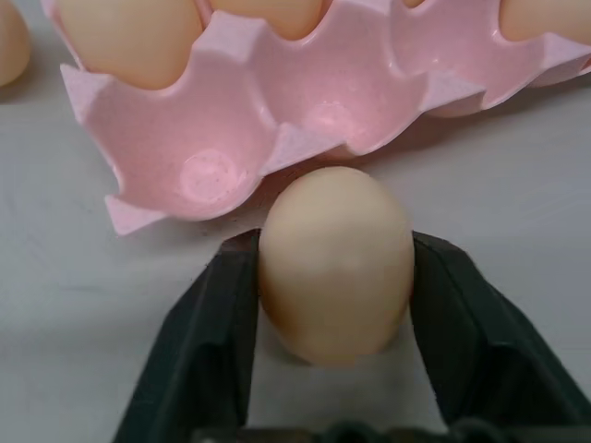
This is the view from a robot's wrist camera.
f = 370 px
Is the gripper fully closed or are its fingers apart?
Its fingers are apart, with one on each side of an egg.
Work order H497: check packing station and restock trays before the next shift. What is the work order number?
H497
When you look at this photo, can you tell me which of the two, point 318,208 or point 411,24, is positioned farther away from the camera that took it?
point 411,24
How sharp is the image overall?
Somewhat soft and blurry
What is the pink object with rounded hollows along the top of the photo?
It is an egg carton or egg tray.
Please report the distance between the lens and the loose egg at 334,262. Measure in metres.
0.078 m
